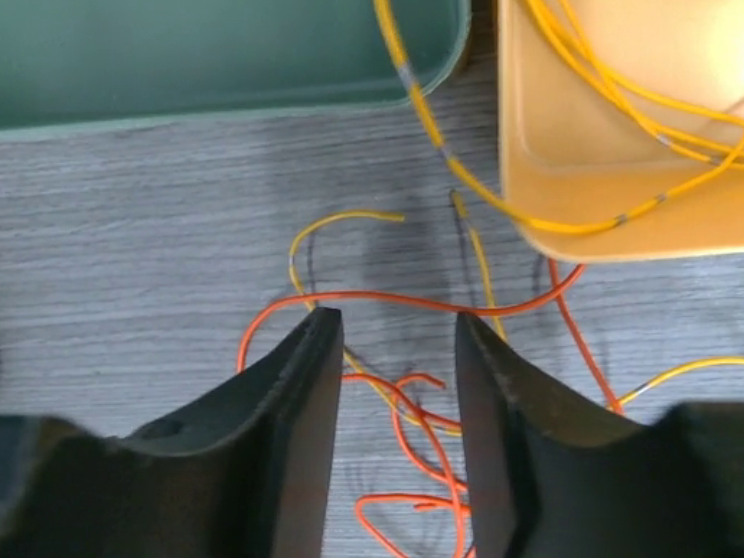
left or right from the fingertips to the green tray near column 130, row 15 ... Left.
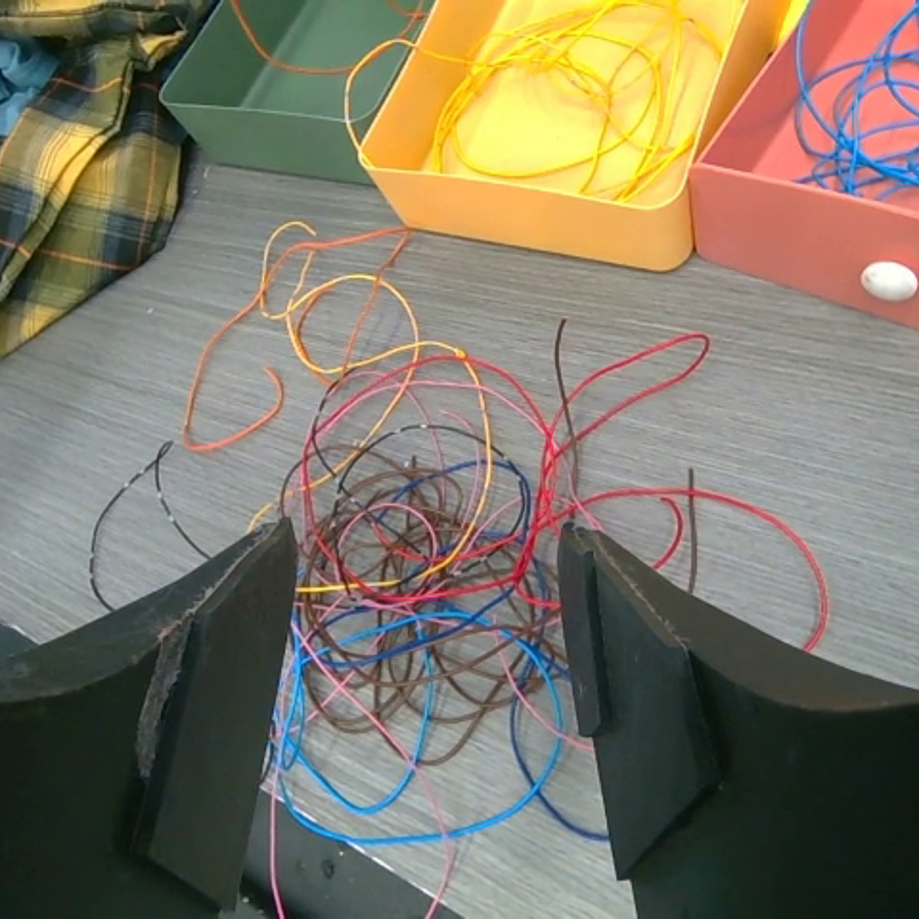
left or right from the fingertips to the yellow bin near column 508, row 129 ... Right.
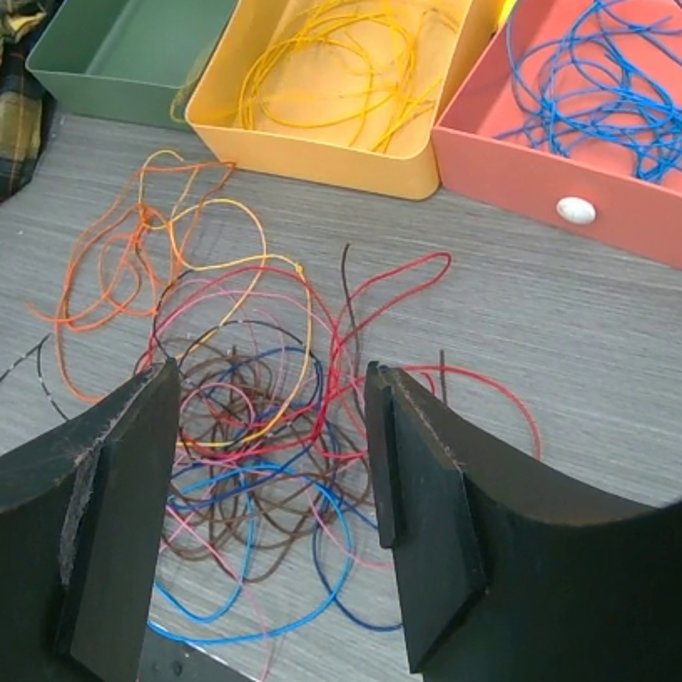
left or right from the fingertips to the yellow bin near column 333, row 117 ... Right.
